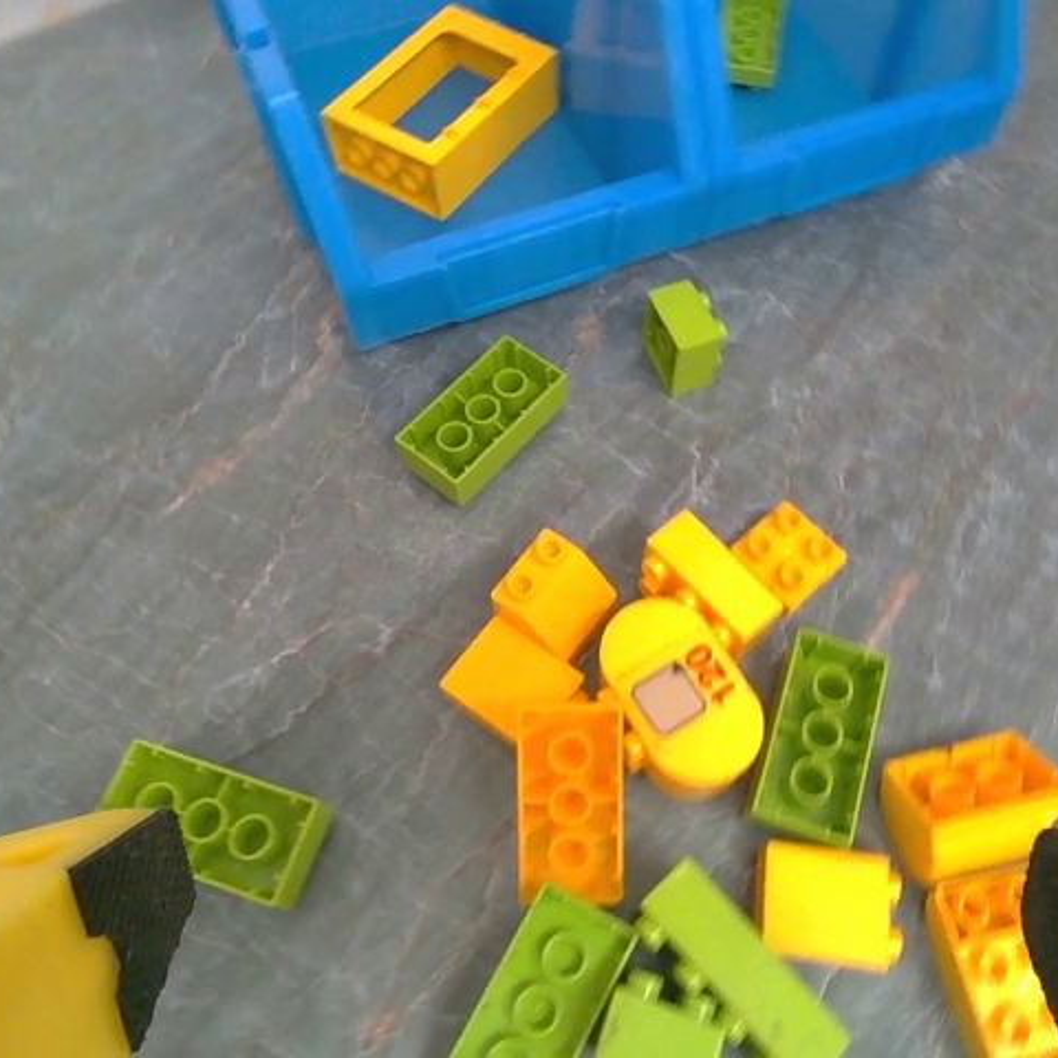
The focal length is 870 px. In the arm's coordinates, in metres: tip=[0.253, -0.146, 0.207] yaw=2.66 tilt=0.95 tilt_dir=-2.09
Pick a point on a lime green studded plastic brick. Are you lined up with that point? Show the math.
Lime green studded plastic brick: pixel (256, 832)
Where the gripper would land if lowered straight down: (583, 942)
Error right in the picture ~ -0.101 m
Error up in the picture ~ 0.031 m
Picture right, in the arm's axes = (cos(yaw), sin(yaw)) = (cos(2.66), sin(2.66)) = (-0.886, 0.463)
Picture up, in the arm's axes = (-sin(yaw), cos(yaw)) = (-0.463, -0.886)
Move = error right * picture right + error up * picture up = -0.101 * (-0.886, 0.463) + 0.031 * (-0.463, -0.886) = (0.075, -0.074) m
Target = tip + move = (0.253, -0.146) + (0.075, -0.074) = (0.328, -0.220) m
Length of the move = sqrt(0.075**2 + (-0.074)**2) = 0.105 m
Lined up (within 0.02 m)? 0.105 >= 0.02, so no
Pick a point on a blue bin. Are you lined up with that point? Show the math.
Blue bin: pixel (657, 159)
Where the gripper would land if lowered straight down: (583, 942)
Error right in the picture ~ 0.027 m
Error up in the picture ~ 0.287 m
Picture right, in the arm's axes = (cos(yaw), sin(yaw)) = (cos(2.66), sin(2.66)) = (-0.886, 0.463)
Picture up, in the arm's axes = (-sin(yaw), cos(yaw)) = (-0.463, -0.886)
Move = error right * picture right + error up * picture up = 0.027 * (-0.886, 0.463) + 0.287 * (-0.463, -0.886) = (-0.157, -0.242) m
Target = tip + move = (0.253, -0.146) + (-0.157, -0.242) = (0.096, -0.388) m
Length of the move = sqrt((-0.157)**2 + (-0.242)**2) = 0.288 m
Lined up (within 0.02 m)? 0.288 >= 0.02, so no
